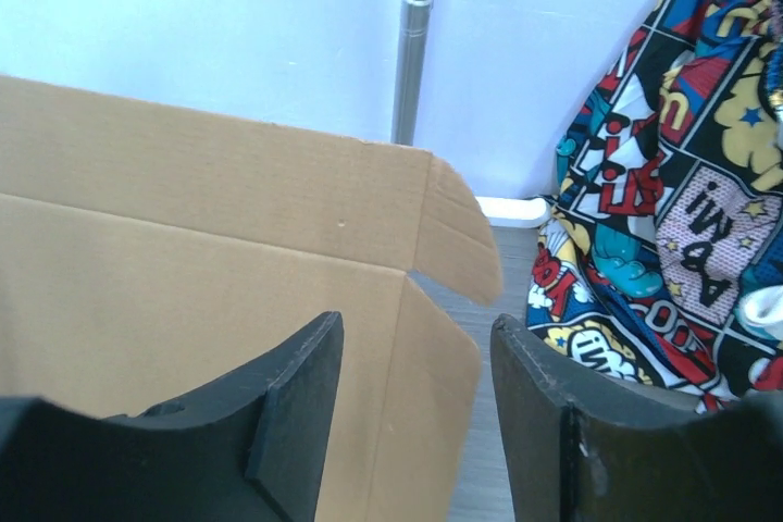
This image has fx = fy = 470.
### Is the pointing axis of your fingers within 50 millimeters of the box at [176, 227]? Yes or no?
No

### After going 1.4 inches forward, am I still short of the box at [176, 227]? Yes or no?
Yes

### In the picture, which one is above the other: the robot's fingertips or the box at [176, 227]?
The box at [176, 227]

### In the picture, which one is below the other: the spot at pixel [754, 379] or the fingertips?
The spot at pixel [754, 379]

